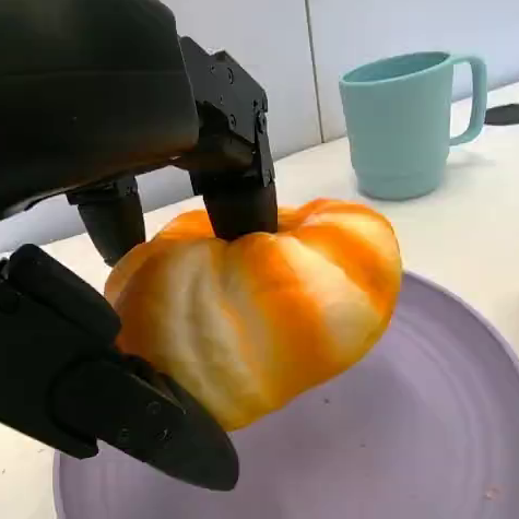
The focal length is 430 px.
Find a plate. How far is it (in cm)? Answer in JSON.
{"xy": [431, 431], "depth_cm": 17.8}
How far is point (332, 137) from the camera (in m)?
0.510
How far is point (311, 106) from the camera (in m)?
0.483
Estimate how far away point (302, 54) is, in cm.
44.8
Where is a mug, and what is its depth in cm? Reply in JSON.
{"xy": [397, 98], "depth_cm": 30.8}
